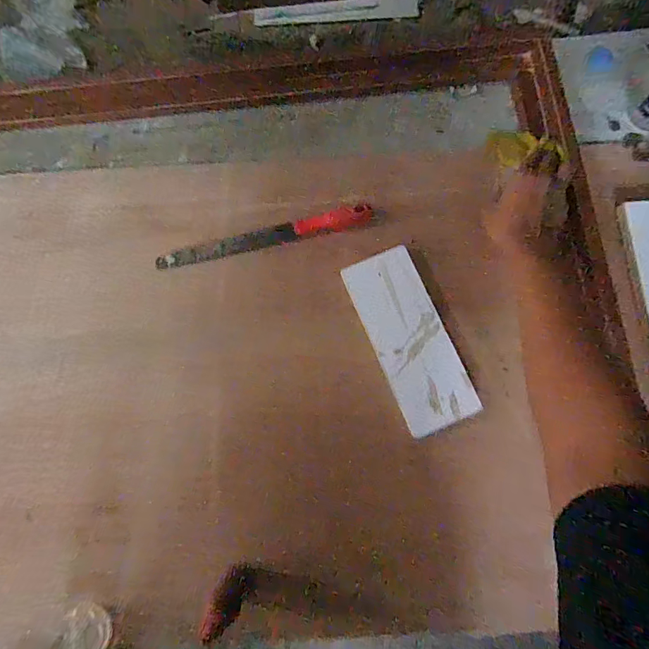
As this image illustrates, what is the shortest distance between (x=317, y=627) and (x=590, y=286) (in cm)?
53.0

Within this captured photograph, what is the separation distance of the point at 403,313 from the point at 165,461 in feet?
1.19

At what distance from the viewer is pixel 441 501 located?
1.756 ft

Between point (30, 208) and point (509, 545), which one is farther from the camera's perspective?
point (30, 208)

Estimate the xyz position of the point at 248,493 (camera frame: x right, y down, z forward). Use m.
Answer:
(-0.102, 0.225, 0.548)

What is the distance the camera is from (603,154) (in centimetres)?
57.8

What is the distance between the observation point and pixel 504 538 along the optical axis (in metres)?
0.49

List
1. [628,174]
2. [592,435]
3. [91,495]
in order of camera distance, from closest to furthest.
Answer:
[592,435], [91,495], [628,174]

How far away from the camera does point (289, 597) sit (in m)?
0.52

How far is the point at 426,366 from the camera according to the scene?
1.663 ft

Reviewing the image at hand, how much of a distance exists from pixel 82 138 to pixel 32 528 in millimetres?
547

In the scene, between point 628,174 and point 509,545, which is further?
point 628,174

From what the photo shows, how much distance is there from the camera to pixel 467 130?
0.58m

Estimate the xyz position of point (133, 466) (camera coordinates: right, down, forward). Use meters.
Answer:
(-0.243, 0.179, 0.519)

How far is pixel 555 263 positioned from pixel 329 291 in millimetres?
295

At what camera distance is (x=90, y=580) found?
48.6 cm

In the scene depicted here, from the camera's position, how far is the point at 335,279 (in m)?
0.57

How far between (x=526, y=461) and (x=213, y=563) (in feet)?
1.34

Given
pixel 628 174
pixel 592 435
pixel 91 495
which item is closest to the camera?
pixel 592 435

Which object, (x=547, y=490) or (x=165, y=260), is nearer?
(x=547, y=490)

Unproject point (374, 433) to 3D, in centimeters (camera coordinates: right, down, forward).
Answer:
(7.0, 15.1, 57.2)

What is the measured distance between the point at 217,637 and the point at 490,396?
17.44 inches

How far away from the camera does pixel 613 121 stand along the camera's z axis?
1.920 feet
